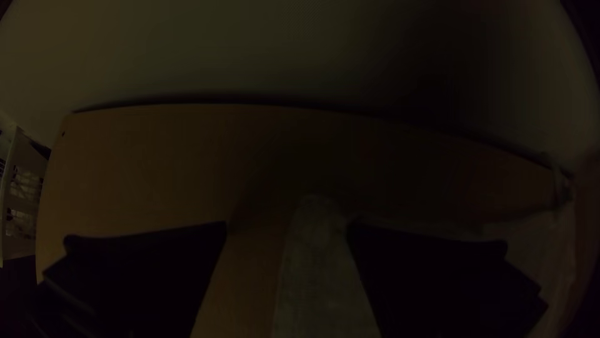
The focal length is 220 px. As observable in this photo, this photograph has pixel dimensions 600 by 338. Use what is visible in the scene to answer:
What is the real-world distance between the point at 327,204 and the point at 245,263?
0.197ft

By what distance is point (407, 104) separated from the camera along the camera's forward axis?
15.9cm

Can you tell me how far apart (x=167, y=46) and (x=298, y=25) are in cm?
9.0

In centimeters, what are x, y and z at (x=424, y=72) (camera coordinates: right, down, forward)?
(10.1, -7.3, 12.3)

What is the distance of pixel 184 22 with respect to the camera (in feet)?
0.323

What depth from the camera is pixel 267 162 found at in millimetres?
139

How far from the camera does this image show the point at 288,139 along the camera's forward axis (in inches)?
5.68

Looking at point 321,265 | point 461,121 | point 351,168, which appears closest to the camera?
point 321,265

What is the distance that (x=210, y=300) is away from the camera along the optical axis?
0.109 metres

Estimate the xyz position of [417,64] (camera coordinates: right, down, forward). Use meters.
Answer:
(0.092, -0.075, 0.117)

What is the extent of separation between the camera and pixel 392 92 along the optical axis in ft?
0.490

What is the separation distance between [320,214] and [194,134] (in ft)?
0.344

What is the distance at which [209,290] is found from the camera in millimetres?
112

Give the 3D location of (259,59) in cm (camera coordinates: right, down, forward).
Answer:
(-1.9, -7.6, 13.3)

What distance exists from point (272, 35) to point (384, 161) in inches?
4.34

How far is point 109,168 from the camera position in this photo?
13.9 centimetres

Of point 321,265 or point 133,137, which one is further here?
point 133,137

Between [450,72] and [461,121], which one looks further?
[461,121]

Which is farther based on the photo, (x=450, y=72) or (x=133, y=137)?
(x=133, y=137)

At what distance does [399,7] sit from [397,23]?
1.2cm

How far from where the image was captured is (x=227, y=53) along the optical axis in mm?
127

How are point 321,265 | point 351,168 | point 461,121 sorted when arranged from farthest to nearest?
1. point 461,121
2. point 351,168
3. point 321,265

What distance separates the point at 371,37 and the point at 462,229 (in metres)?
0.151
